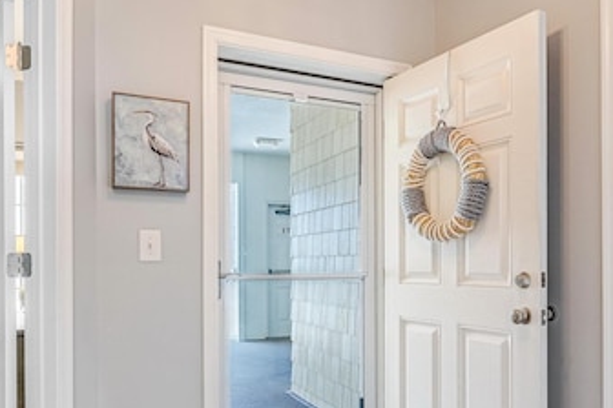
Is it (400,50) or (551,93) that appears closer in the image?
(551,93)

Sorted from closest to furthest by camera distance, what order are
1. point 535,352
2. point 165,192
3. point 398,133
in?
point 535,352 < point 165,192 < point 398,133

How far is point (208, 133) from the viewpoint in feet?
7.45

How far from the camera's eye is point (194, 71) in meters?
2.30

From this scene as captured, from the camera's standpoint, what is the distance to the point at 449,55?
7.66 ft

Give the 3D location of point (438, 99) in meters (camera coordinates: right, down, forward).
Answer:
(0.59, -0.46, 2.37)

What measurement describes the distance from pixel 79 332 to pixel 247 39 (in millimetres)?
1397

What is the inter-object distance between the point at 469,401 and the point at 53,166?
1.82 metres

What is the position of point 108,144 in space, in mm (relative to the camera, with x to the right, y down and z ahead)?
(-760, -221, 2109)

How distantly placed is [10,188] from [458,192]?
170 centimetres

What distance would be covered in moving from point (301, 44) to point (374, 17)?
45cm

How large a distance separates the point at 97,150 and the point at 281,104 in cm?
98

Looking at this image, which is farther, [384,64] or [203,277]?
[384,64]

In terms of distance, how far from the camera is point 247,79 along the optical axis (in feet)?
8.58

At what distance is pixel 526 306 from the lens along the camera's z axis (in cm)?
189

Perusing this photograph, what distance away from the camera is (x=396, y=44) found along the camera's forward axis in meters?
2.75

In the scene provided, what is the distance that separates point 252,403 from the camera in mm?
2762

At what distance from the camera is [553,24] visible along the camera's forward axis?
2109mm

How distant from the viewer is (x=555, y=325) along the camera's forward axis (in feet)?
6.56

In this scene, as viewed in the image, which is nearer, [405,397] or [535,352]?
[535,352]

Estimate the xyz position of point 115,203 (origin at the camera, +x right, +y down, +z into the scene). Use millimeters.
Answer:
(-742, 3, 2113)

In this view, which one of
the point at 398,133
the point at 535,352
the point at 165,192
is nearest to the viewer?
the point at 535,352

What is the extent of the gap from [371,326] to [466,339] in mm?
702
